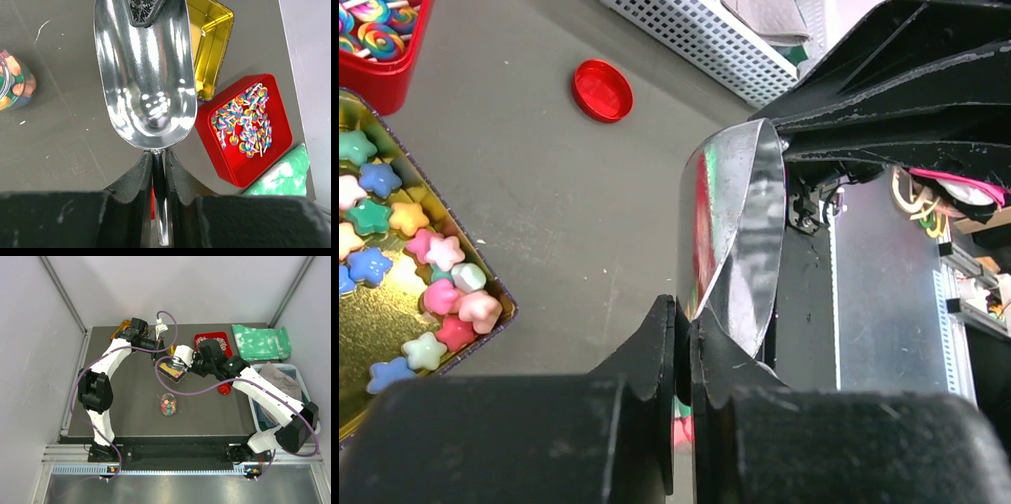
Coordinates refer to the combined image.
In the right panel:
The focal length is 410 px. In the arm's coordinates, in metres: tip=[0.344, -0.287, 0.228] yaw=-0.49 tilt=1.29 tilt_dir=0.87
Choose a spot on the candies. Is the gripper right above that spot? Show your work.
Candies: pixel (420, 244)
Spot straight below the gripper: (683, 305)
Gap right in the image ≈ -0.084 m
Gap up in the image ≈ 0.065 m
Image right, in the arm's axes = (cos(yaw), sin(yaw)) = (cos(-0.49), sin(-0.49)) = (0.882, -0.471)
Image up, in the arm's axes = (-sin(yaw), cos(yaw)) = (0.471, 0.882)
Move = gap right × image right + gap up × image up = -0.084 × (0.882, -0.471) + 0.065 × (0.471, 0.882) = (-0.043, 0.097) m
New position = tip + move = (0.344, -0.287) + (-0.043, 0.097) = (0.301, -0.190) m
Length of the move = √((-0.043)² + 0.097²) = 0.106 m
Lined up (within 0.02 m)? 0.106 ≥ 0.02, so no
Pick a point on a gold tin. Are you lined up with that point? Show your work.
Gold tin: pixel (497, 316)
Spot straight below the gripper: (683, 305)
Gap right in the image ≈ -0.031 m
Gap up in the image ≈ 0.021 m (as if seen from straight overhead; perspective puts the point's pixel below the landing spot)
Image right, in the arm's axes = (cos(yaw), sin(yaw)) = (cos(-0.49), sin(-0.49)) = (0.882, -0.471)
Image up, in the arm's axes = (-sin(yaw), cos(yaw)) = (0.471, 0.882)
Move = gap right × image right + gap up × image up = -0.031 × (0.882, -0.471) + 0.021 × (0.471, 0.882) = (-0.017, 0.033) m
New position = tip + move = (0.344, -0.287) + (-0.017, 0.033) = (0.327, -0.254) m
Length of the move = √((-0.017)² + 0.033²) = 0.037 m
Lined up (within 0.02 m)? 0.037 ≥ 0.02, so no
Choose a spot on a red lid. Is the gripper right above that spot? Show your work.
Red lid: pixel (602, 90)
Spot straight below the gripper: (683, 305)
Gap right in the image ≈ 0.042 m (as if seen from straight overhead; perspective puts the point's pixel left of the landing spot)
Gap up in the image ≈ 0.270 m
Image right, in the arm's axes = (cos(yaw), sin(yaw)) = (cos(-0.49), sin(-0.49)) = (0.882, -0.471)
Image up, in the arm's axes = (-sin(yaw), cos(yaw)) = (0.471, 0.882)
Move = gap right × image right + gap up × image up = 0.042 × (0.882, -0.471) + 0.270 × (0.471, 0.882) = (0.164, 0.218) m
New position = tip + move = (0.344, -0.287) + (0.164, 0.218) = (0.508, -0.069) m
Length of the move = √(0.164² + 0.218²) = 0.273 m
Lined up (within 0.02 m)? 0.273 ≥ 0.02, so no
